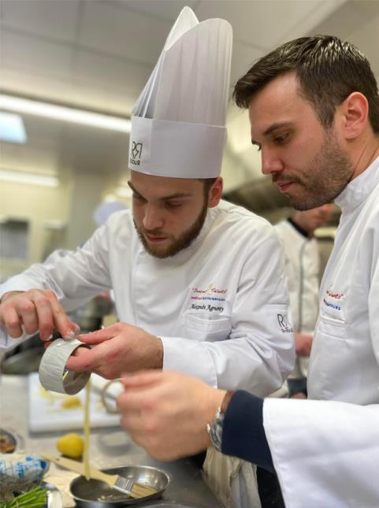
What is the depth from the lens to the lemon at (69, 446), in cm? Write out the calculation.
Edge pixels: (56, 446), (83, 446)
Physical size across the view: about 7.4 cm
Apparent size = 83 - 56 = 27 px
Focal length: about 430 px
Depth = focal length * physical size / apparent size = 430 * 7.4 / 27 = 117.9 cm
